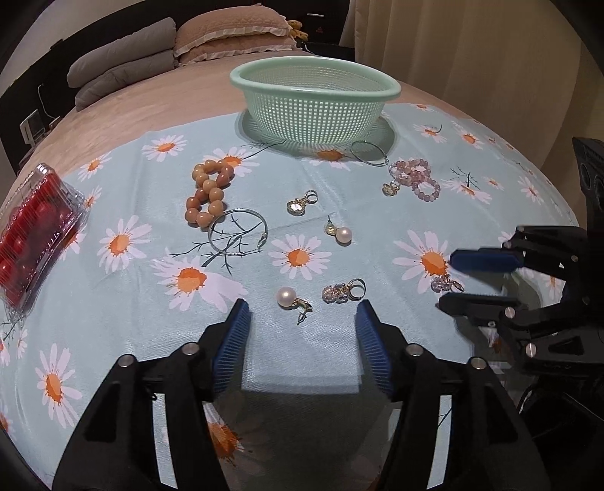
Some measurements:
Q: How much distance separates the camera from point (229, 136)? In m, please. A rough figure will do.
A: From the lens, point (229, 136) is about 0.25 m away.
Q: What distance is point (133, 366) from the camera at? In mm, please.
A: In camera coordinates, point (133, 366) has a depth of 59 mm.
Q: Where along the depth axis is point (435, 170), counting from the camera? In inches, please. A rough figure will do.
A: Point (435, 170) sits 10 in from the camera.
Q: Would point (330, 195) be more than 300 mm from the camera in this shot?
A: No.
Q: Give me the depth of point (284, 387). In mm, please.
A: The range from the camera to point (284, 387) is 103 mm.
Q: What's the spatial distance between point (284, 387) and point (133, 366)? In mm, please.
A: The segment joining point (284, 387) and point (133, 366) has a length of 74 mm.
